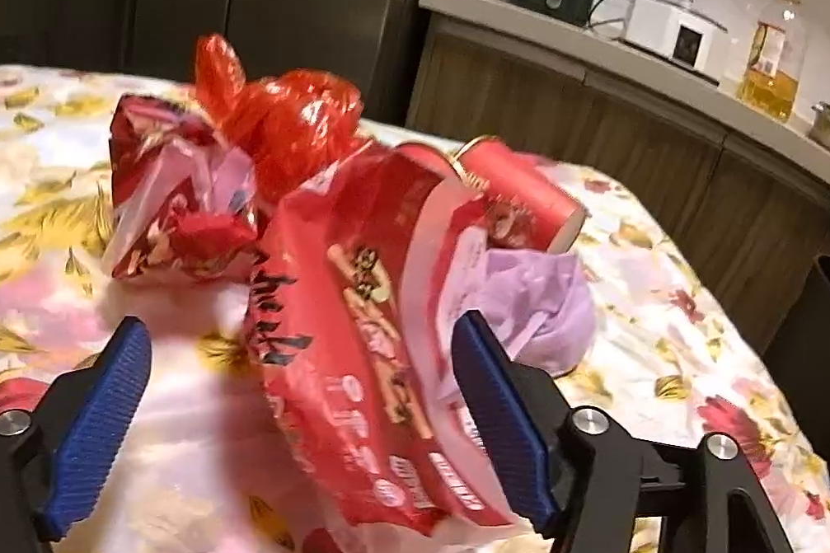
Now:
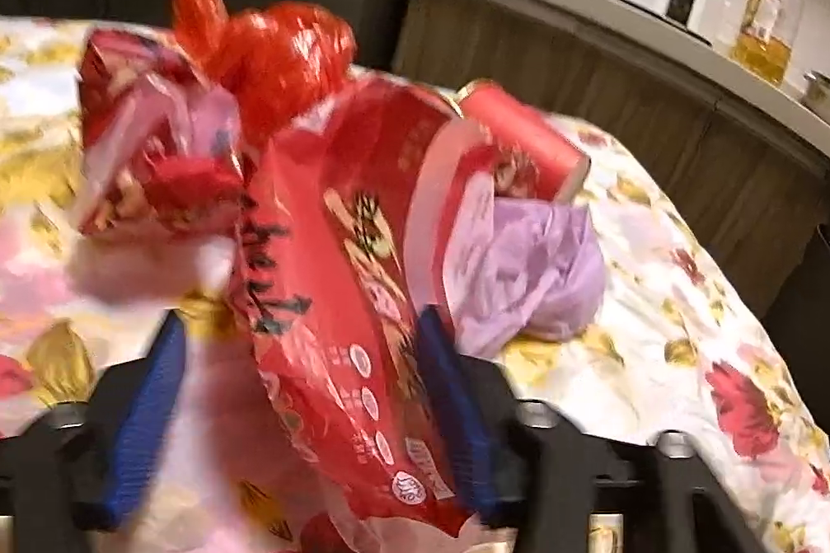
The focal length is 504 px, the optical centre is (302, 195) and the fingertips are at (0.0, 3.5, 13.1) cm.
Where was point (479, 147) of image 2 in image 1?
[470, 205]
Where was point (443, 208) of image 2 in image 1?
[437, 259]
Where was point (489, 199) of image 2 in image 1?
[481, 251]
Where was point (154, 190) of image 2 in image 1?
[178, 242]
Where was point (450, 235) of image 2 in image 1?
[443, 283]
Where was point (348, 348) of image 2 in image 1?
[342, 378]
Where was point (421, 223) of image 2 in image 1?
[416, 273]
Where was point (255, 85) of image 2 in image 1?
[269, 148]
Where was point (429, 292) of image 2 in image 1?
[423, 332]
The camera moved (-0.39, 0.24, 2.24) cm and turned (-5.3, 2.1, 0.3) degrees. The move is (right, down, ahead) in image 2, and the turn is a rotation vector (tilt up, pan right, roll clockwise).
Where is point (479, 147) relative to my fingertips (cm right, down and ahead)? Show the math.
In image 1: (470, 205)
Lens distortion: small
Without the rotation = (470, 205) rotated by (5.3, -2.1, -0.3) degrees = (450, 158)
Disparity in x = 450 - 479 = -29 px
Pixels from centre = 450 - 302 = 148 px
Depth = (focal length * move right - pixels from centre * move ahead) / disparity = (504 * (-0.39) - 148 * 2.24) / (-29) = (-196.56 - 331.52) / (-29) = -528.08 / (-29) = 18.2 cm
Right of the camera: about 6.7 cm
Down from the camera: about -1.8 cm
From the fingertips = (right, down, depth) - fingertips = (6.7, -1.8, 18.2) - (0.0, 3.5, 13.1) = (6.7, -5.3, 5.1) cm
Between the fingers? no
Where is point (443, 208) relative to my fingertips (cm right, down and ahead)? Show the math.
In image 1: (437, 259)
Lens distortion: small
Without the rotation = (437, 259) rotated by (5.3, -2.1, -0.3) degrees = (417, 211)
Disparity in x = 417 - 443 = -26 px
Pixels from centre = 417 - 302 = 115 px
Depth = (focal length * move right - pixels from centre * move ahead) / disparity = (504 * (-0.39) - 115 * 2.24) / (-26) = (-196.56 - 257.6) / (-26) = -454.16 / (-26) = 17.5 cm
Right of the camera = (x - centre x) * depth / focal length = (443 - 302) * 17.5 / 504 = 4.9 cm
Down from the camera = (y - centre y) * depth / focal length = (208 - 195) * 17.5 / 504 = 0.5 cm
From the fingertips = (right, down, depth) - fingertips = (4.9, 0.5, 17.5) - (0.0, 3.5, 13.1) = (4.9, -3.0, 4.4) cm
Between the fingers? no
